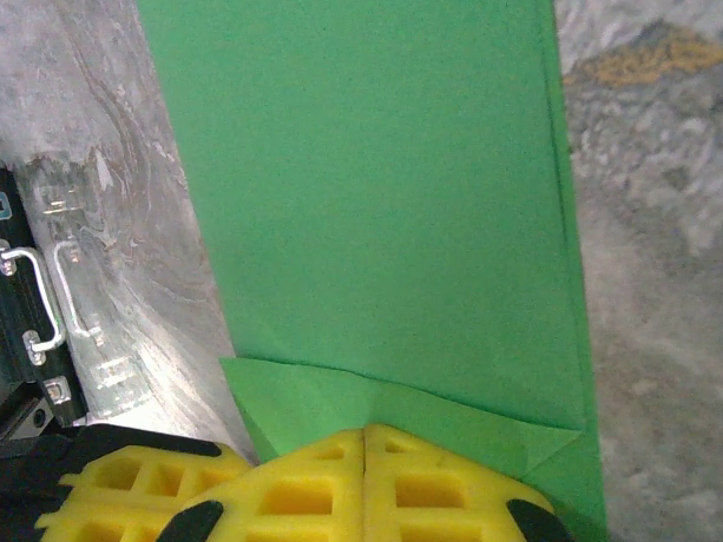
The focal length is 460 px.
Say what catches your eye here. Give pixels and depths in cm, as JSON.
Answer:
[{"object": "green sheet", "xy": [370, 193], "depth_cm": 7.5}]

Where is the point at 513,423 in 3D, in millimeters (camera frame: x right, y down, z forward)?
(22, 22, 65)

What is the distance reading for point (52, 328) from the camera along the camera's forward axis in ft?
1.52

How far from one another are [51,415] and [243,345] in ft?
0.26

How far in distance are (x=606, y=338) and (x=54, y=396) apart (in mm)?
556

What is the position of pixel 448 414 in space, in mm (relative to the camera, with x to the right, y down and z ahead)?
(14, 23, 75)

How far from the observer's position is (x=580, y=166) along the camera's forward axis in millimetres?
51

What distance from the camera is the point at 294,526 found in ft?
0.19

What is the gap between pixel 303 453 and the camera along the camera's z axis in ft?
0.26

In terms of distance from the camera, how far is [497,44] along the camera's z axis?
5.3 centimetres

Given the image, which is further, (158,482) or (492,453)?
(158,482)

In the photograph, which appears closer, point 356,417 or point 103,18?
point 356,417

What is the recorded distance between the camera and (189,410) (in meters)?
0.20

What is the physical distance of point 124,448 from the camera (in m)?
0.13

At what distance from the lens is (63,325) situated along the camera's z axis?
454 millimetres

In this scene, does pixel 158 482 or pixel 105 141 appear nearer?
pixel 158 482

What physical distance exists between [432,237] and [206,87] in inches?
2.86

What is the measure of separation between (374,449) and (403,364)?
0.02 metres
